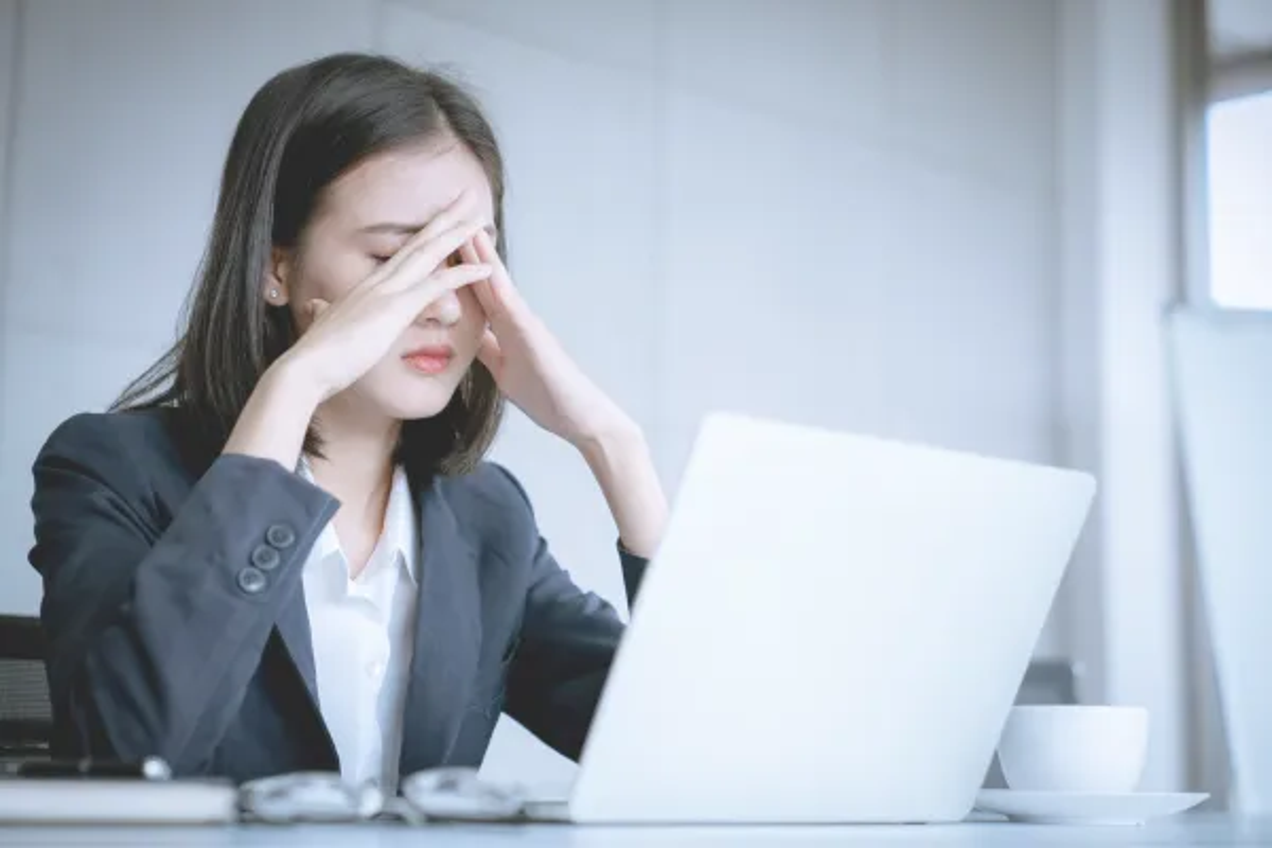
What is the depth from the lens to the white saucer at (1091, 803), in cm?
227.4
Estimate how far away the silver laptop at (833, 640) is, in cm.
215.0
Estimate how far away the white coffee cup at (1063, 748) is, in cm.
233.5
